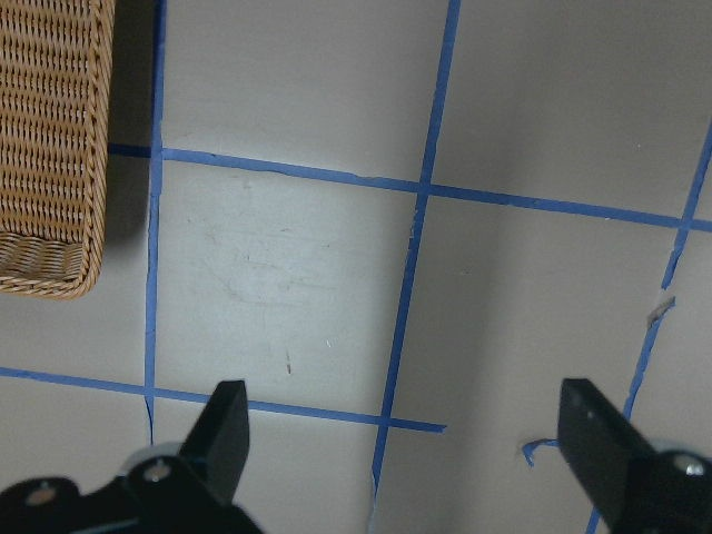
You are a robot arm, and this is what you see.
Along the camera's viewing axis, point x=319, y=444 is 0.517 m out.
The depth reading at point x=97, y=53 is 0.390 m.
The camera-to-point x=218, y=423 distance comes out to 0.115 m.
